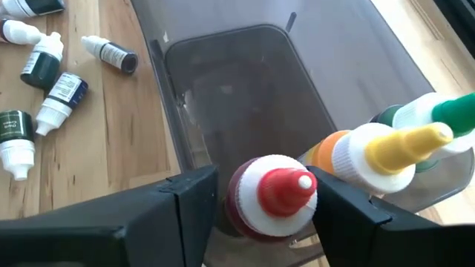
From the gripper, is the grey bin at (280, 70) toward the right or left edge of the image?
right
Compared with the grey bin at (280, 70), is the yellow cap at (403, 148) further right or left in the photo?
right
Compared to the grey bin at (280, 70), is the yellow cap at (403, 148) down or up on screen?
down
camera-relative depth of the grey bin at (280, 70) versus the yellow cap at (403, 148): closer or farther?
farther
